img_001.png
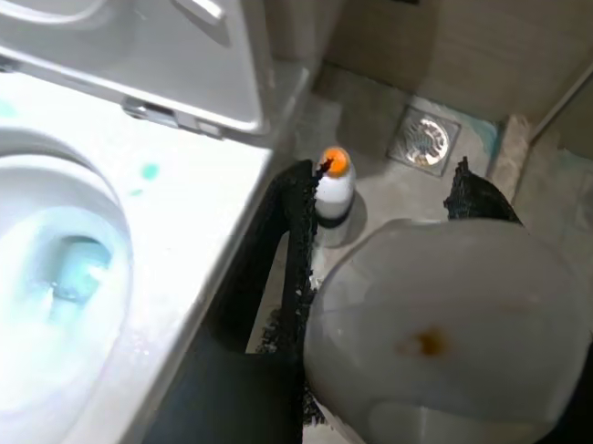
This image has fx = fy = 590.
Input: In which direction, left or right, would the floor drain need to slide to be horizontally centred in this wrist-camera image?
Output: left
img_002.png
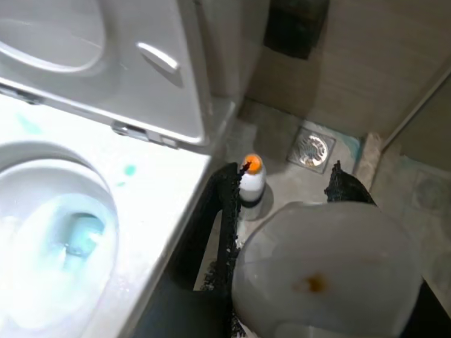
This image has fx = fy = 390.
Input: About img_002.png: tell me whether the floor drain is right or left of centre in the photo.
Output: right
